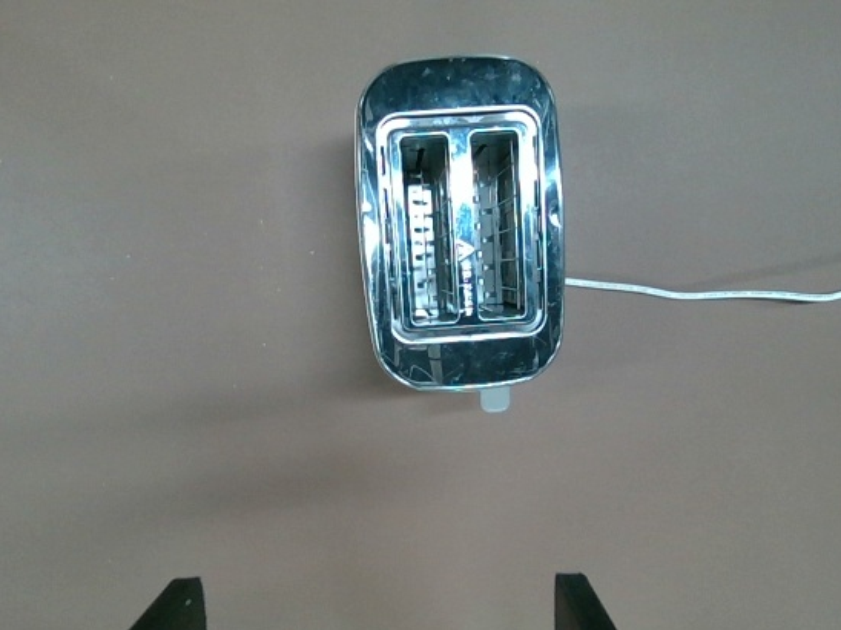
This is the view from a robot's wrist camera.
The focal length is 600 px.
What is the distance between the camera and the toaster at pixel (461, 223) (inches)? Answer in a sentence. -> It's about 17.5 inches away.
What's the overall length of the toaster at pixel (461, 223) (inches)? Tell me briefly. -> Approximately 9.6 inches.
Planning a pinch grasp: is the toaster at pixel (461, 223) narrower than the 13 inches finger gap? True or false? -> True
